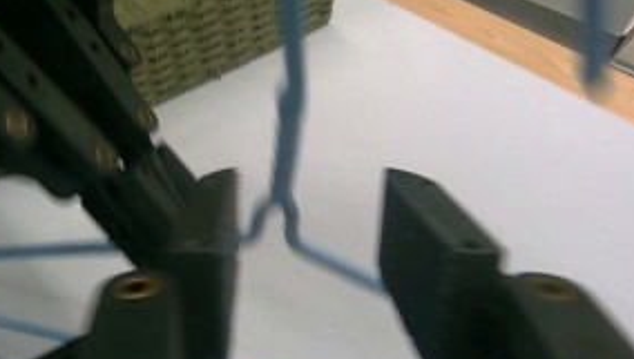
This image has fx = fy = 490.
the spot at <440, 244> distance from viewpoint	0.079 metres
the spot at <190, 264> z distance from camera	0.072 metres
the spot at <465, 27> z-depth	0.516 metres
